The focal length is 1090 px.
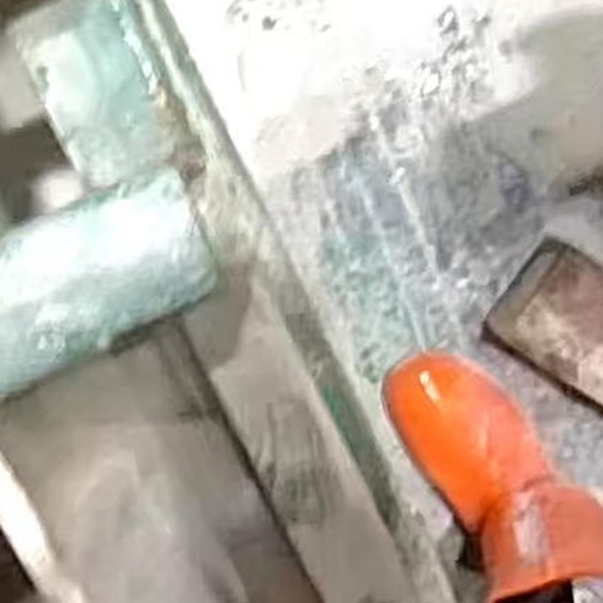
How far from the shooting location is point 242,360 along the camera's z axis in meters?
0.505

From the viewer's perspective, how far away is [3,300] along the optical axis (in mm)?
371

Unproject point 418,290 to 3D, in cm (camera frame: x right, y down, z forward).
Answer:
(9.2, -0.9, 85.3)

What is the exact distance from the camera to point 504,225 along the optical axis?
2.759 feet

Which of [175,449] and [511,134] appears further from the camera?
[511,134]

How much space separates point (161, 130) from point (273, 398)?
0.442ft

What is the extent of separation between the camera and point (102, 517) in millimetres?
470

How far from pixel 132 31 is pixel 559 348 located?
431mm

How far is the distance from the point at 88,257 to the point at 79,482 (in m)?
0.136

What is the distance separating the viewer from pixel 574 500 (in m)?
0.769

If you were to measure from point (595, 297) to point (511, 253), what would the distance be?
0.325 ft

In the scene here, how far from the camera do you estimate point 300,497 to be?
0.517m

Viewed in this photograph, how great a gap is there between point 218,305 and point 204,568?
135 millimetres

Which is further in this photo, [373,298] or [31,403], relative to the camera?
[373,298]

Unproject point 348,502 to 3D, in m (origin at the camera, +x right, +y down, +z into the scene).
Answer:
(0.022, 0.094, 0.518)

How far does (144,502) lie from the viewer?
515 millimetres

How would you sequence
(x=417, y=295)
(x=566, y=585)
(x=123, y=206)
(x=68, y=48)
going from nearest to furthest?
(x=123, y=206), (x=68, y=48), (x=566, y=585), (x=417, y=295)

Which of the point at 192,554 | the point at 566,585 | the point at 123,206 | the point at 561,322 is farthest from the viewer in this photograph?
the point at 561,322

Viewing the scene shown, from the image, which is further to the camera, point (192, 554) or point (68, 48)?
point (192, 554)

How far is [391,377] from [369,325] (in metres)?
0.045

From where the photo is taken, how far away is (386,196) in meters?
0.842

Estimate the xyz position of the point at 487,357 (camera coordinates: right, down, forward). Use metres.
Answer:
(0.148, 0.045, 0.860)

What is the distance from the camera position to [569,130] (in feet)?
2.744
